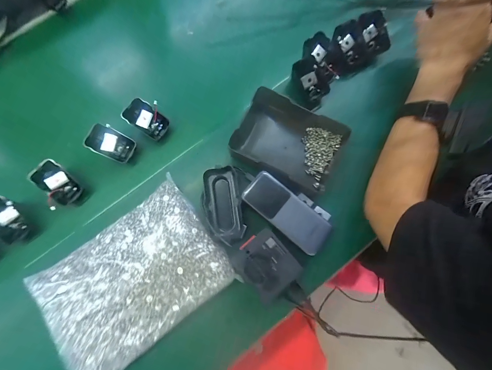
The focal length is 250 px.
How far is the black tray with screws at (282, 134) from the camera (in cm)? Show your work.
Edge pixels: (242, 120), (334, 164)
Real size ≈ 16.5 cm
Apparent size = √((334 − 242)² + (164 − 120)²) = 102 px
Distance from the camera = focal length × real size ÷ apparent size = 250 × 16.5 ÷ 102 = 40.4 cm
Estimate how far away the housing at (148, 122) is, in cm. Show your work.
Edge pixels: (128, 104), (167, 129)
Real size ≈ 7.7 cm
Apparent size = √((167 − 128)² + (129 − 104)²) = 46 px
Distance from the camera = focal length × real size ÷ apparent size = 250 × 7.7 ÷ 46 = 41.8 cm
